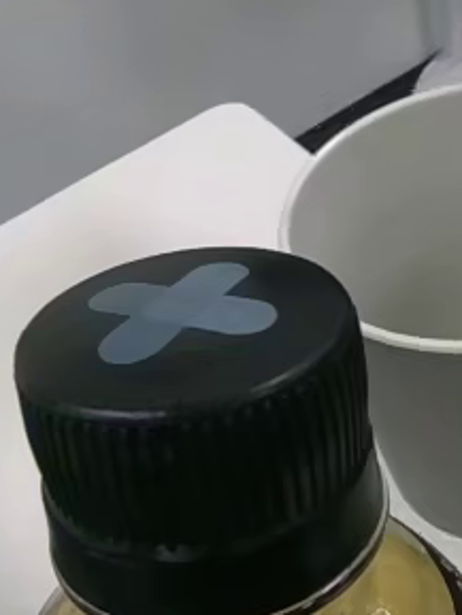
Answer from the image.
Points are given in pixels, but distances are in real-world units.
The vector from the spot at pixel (147, 9) to the spot at pixel (446, 456) has a length of one hundred fifty-six centimetres.
The vector from the spot at pixel (15, 490) to the spot at pixel (160, 3) has a length of one hundred thirty-nine centimetres.
The vector from the spot at pixel (407, 284) to the spot at pixel (352, 139) has a length of twelve centimetres.
The scene depth at the spot at pixel (446, 456) is forty-six centimetres.
Between the spot at pixel (15, 490) and the spot at pixel (352, 139), the one lying at greater depth is the spot at pixel (15, 490).
The scene depth at the spot at pixel (190, 45) is one hundred ninety-one centimetres.
Along the camera's viewing axis, the spot at pixel (407, 284) is fifty-seven centimetres out.
The z-distance from the camera to the spot at pixel (160, 3) is one hundred eighty-three centimetres.
